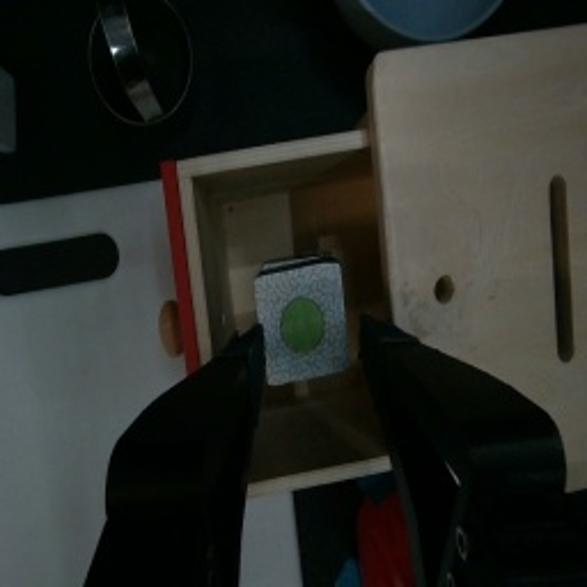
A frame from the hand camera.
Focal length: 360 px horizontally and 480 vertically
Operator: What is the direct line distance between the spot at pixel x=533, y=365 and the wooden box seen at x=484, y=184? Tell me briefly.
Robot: 6.3 centimeters
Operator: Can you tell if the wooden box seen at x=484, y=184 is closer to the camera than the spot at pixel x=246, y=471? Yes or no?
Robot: no
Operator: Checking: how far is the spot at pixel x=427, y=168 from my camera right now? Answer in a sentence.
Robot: The spot at pixel x=427, y=168 sits about 14.2 centimeters away.
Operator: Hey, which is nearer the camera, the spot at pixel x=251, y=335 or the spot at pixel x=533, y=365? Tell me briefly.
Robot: The spot at pixel x=251, y=335.
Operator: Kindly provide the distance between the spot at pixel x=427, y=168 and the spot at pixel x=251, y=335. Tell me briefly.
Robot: 8.5 centimeters
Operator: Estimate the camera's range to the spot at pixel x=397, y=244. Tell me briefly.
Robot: 14.2 centimeters, roughly.
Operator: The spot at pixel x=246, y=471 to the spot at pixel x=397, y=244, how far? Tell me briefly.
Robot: 8.5 centimeters or so.
